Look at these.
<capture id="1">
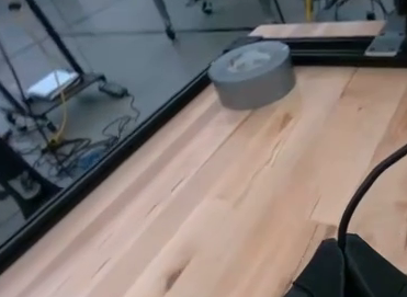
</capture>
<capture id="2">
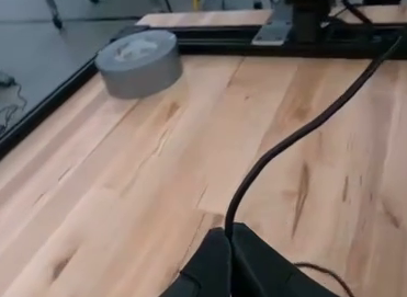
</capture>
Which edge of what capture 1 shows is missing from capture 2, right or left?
Left
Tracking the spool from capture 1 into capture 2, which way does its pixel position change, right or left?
Left
